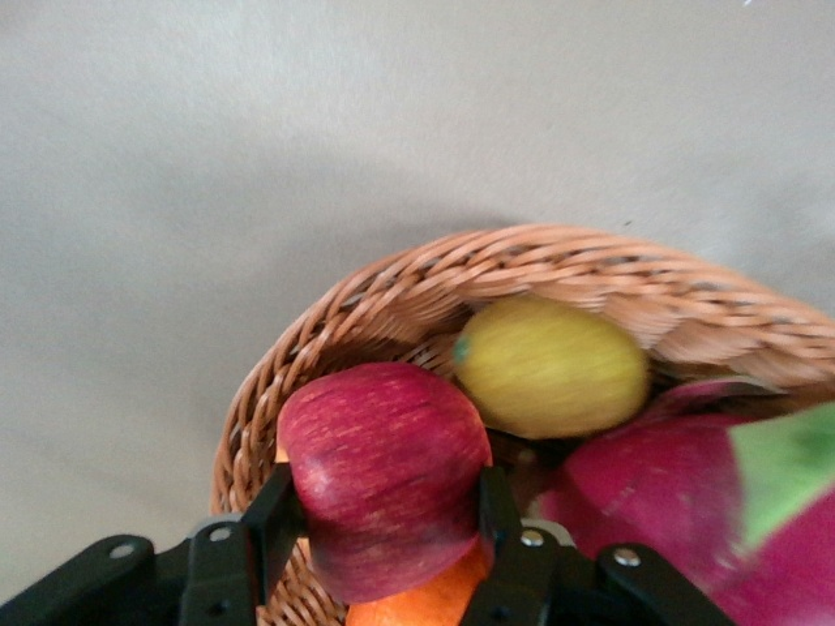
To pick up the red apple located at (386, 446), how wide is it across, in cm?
5.6 cm

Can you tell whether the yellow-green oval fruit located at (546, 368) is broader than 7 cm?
nope

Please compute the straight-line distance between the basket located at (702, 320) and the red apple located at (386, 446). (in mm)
That's roughly 107 mm.

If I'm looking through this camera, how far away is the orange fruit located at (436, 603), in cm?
18.2 cm or so.

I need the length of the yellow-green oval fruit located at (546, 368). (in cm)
close to 6.9 cm

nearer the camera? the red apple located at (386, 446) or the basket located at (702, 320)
The red apple is nearer the lens.

